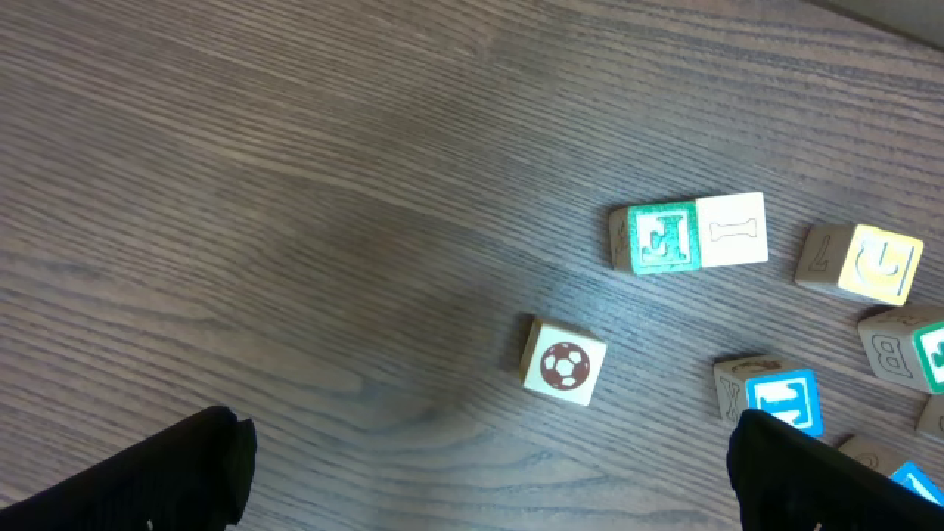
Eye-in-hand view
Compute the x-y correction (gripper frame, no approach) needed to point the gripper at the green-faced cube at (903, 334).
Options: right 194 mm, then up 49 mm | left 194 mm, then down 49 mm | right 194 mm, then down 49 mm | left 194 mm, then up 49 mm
right 194 mm, then down 49 mm
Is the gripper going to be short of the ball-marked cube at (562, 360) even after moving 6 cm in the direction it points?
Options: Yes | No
Yes
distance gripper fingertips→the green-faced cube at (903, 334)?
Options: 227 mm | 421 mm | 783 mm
227 mm
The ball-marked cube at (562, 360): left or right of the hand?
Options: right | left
right
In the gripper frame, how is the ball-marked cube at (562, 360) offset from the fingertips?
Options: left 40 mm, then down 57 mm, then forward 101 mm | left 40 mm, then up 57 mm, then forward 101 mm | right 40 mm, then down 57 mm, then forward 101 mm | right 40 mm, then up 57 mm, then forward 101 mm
right 40 mm, then down 57 mm, then forward 101 mm
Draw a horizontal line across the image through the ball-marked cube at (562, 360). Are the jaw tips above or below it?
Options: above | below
below
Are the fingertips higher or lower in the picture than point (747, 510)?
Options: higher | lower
higher
